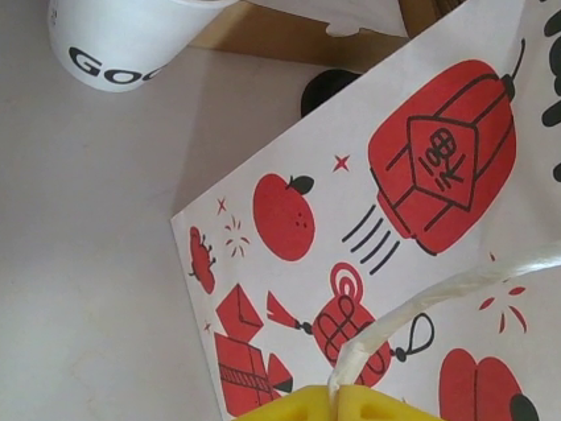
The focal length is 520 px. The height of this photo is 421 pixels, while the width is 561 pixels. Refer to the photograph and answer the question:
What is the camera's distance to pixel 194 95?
0.342 metres

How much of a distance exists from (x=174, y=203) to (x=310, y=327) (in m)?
0.142

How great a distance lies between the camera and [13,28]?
0.959 feet

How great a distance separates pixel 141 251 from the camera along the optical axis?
0.294 metres

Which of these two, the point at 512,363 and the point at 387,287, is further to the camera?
the point at 387,287

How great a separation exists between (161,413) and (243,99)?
0.675 feet

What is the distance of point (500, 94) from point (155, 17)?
0.156 m

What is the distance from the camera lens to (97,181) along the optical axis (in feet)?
0.958

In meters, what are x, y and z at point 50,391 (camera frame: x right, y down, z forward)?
(-0.107, 0.085, 0.251)

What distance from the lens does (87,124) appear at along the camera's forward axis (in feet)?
0.979

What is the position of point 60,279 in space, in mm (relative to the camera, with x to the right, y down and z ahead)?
(-109, 34, 268)

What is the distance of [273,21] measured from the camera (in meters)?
0.334

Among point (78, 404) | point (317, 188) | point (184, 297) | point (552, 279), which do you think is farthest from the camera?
point (184, 297)

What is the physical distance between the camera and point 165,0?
221 mm

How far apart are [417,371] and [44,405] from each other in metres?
0.182

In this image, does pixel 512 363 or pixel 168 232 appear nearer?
pixel 512 363

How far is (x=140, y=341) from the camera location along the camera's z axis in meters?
0.279

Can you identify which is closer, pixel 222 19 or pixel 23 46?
pixel 23 46

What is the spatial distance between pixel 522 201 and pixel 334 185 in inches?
2.70

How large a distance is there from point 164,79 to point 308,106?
107mm

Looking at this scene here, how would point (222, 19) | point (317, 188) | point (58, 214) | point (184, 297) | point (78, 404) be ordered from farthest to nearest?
point (222, 19)
point (184, 297)
point (58, 214)
point (78, 404)
point (317, 188)

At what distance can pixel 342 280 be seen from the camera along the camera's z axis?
18.8 centimetres

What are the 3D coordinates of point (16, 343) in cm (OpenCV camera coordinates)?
(-12.2, 6.2, 24.9)
